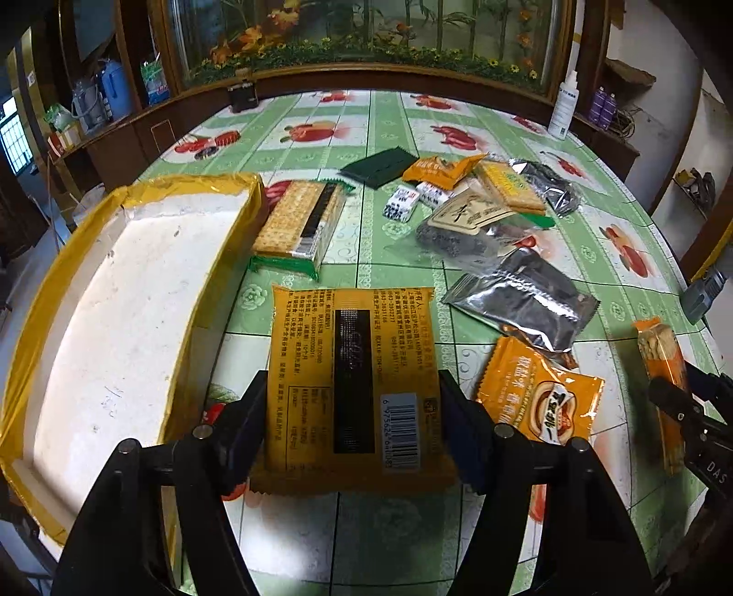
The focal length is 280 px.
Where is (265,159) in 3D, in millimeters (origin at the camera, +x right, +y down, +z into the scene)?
(-101, -165, 291)

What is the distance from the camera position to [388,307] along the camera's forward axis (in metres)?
0.12

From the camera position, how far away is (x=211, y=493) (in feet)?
0.16

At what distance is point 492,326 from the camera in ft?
0.52

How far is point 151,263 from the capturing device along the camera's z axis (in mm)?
196

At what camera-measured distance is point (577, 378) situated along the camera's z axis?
12.4 cm

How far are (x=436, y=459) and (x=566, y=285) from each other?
0.14 m

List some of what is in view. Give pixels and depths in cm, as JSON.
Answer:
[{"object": "yellow pack", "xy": [351, 381], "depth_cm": 10.2}, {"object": "white box", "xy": [115, 321], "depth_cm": 16.3}]

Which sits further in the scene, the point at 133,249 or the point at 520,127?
the point at 520,127

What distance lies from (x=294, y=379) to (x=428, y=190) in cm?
19.2

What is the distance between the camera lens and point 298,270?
0.602 ft

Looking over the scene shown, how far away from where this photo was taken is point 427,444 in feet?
0.29

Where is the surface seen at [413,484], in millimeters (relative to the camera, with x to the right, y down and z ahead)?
(21, 64, 82)

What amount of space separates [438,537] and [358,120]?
47.0cm

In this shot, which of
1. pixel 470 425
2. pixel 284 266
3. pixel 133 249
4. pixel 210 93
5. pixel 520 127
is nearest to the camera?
pixel 470 425

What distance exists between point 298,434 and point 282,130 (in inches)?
15.66

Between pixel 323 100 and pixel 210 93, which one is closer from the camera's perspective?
pixel 323 100

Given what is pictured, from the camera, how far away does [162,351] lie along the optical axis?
0.15 m
